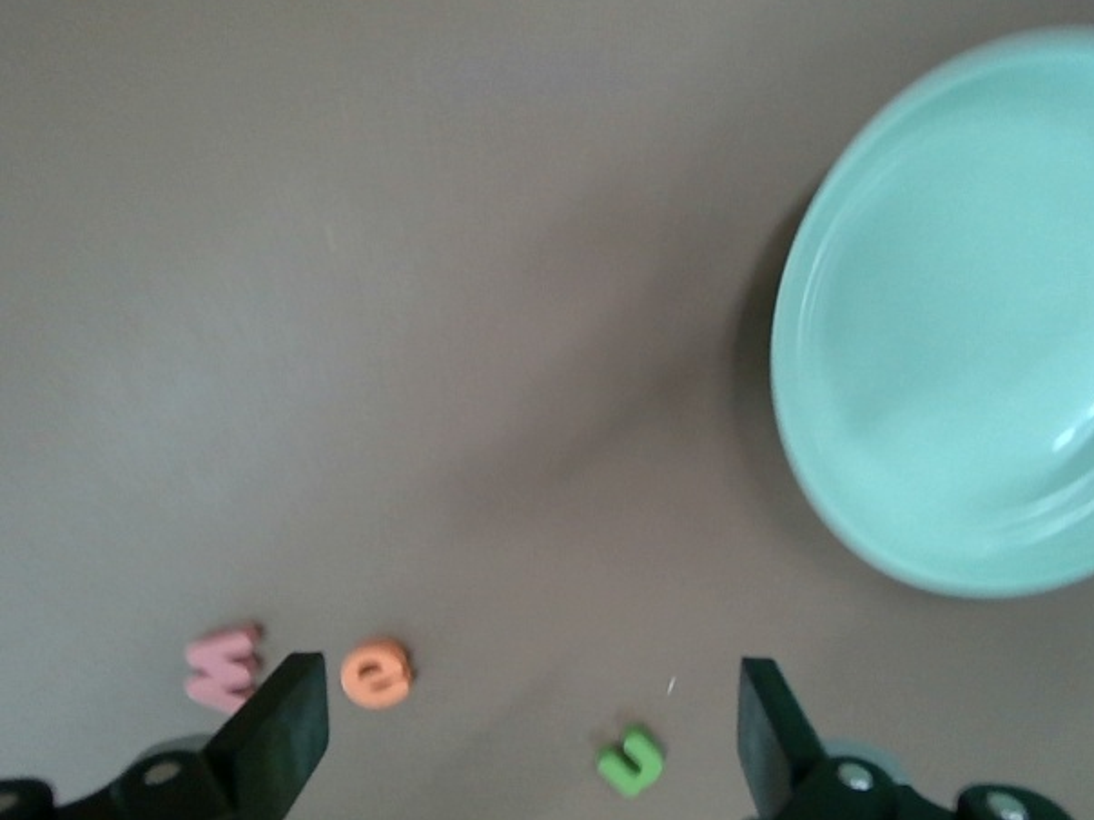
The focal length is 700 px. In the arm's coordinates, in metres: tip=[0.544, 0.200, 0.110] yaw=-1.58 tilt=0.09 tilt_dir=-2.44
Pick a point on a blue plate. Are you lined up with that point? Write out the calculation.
Blue plate: at (966, 360)
Going straight down, the gripper lands at: (536, 516)
Offset right in the picture ~ 0.168 m
Offset up in the picture ~ 0.060 m
Picture right, in the arm's axes = (cos(yaw), sin(yaw)) = (cos(-1.58), sin(-1.58)) = (-0.009, -1.000)
Picture up, in the arm's axes = (-sin(yaw), cos(yaw)) = (1.000, -0.009)
Move = offset right * picture right + offset up * picture up = 0.168 * (-0.009, -1.000) + 0.060 * (1.000, -0.009) = (0.058, -0.169) m
Goal = tip + move = (0.544, 0.200) + (0.058, -0.169) = (0.602, 0.031) m
Distance to move = sqrt(0.058**2 + (-0.169)**2) = 0.179 m
Lined up (within 0.02 m)? 0.179 >= 0.02, so no
